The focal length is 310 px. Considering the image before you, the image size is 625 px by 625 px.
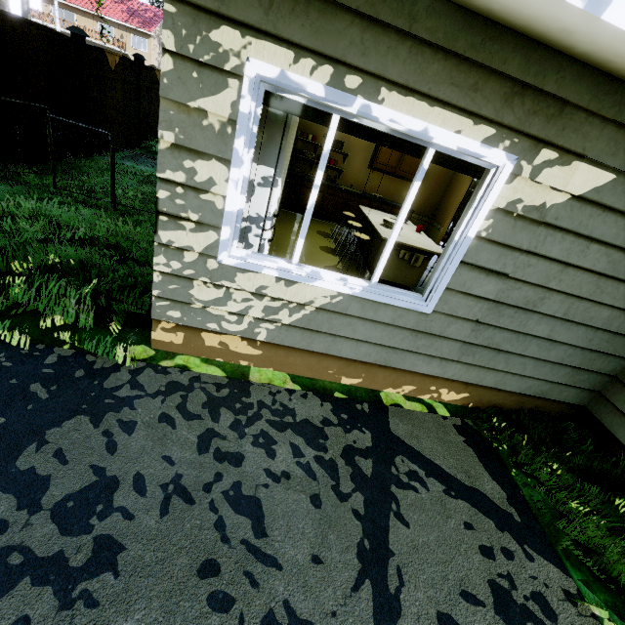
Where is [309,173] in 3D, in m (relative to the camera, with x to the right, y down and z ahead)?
(-0.08, -3.32, 7.46)

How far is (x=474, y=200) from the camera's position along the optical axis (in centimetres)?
249

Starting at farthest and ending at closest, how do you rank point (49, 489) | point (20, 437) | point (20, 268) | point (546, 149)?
point (20, 268) > point (546, 149) > point (20, 437) > point (49, 489)

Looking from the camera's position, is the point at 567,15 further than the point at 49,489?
No

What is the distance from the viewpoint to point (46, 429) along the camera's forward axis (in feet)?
6.98

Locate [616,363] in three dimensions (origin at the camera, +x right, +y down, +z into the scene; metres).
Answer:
(3.36, 0.57, 3.46)

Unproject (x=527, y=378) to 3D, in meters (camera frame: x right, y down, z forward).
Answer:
(2.42, 0.74, 3.51)

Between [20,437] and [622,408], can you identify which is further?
[622,408]

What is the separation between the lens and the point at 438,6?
1.85 m

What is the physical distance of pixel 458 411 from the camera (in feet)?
11.8

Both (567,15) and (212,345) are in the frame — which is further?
(212,345)

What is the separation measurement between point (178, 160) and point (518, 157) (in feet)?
8.08

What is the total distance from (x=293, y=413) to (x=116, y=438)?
4.49ft

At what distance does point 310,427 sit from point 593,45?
3.19m

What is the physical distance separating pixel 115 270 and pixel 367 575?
385 centimetres

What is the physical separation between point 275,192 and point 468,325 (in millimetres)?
2252

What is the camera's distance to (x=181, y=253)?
8.42ft

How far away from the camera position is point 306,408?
2.94 metres

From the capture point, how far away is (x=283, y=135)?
8.70 ft

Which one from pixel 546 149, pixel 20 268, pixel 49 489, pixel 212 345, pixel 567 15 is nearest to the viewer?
pixel 567 15

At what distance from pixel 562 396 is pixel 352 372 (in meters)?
2.56

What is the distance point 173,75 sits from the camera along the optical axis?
1962mm

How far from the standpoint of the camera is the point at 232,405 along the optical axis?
2727 millimetres
